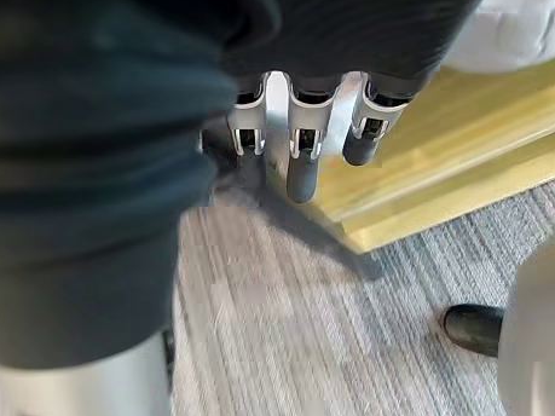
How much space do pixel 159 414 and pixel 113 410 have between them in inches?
0.50

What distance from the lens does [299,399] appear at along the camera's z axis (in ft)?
1.929

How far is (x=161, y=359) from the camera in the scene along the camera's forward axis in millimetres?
71

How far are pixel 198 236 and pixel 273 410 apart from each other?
338mm

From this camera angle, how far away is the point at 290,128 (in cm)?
14.3

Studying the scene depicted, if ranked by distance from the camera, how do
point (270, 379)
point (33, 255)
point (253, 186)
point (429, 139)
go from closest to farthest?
point (33, 255)
point (253, 186)
point (429, 139)
point (270, 379)

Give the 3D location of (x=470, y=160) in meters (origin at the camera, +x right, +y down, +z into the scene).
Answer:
(0.153, -0.038, 0.289)

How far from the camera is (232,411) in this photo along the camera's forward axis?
2.046 ft

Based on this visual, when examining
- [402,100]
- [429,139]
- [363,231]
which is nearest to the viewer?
[402,100]

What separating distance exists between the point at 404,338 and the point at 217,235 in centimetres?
37.6

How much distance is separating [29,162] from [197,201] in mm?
26

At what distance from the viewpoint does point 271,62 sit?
0.072 meters

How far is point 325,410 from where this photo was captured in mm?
571

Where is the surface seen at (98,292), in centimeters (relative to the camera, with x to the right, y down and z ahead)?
(-2.8, 1.3, 5.6)

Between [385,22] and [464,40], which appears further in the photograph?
[464,40]

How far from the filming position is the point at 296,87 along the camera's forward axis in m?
0.120

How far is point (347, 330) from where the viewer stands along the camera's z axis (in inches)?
22.96

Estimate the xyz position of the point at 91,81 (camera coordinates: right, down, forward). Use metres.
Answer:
(-0.022, -0.015, 0.042)

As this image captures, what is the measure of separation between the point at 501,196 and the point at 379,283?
21.8cm

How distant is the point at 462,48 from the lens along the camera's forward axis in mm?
132

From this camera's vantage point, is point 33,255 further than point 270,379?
No

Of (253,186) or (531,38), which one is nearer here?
(531,38)

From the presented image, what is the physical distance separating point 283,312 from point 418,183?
39.8 centimetres
